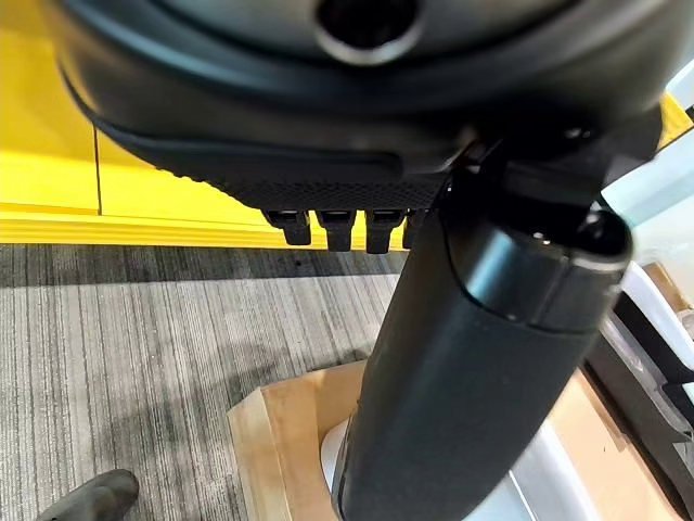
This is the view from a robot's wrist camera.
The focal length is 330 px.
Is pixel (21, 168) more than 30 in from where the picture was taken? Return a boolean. False
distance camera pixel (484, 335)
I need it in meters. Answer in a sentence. Seen from the camera, pixel (484, 335) lies at a depth of 0.074 m.
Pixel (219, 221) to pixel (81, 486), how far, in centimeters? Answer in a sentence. Measured in 3D, the distance from pixel (219, 221) to pixel (81, 486) is 39.4 cm.
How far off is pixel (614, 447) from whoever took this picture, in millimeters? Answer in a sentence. Pixel (614, 447) appears at a camera distance of 351 mm.
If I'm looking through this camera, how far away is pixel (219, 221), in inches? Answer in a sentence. The range from the camera to pixel (219, 221) is 18.5 in.
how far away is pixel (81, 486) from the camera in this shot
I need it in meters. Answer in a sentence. Measured from the camera, pixel (81, 486) is 0.424 m away.
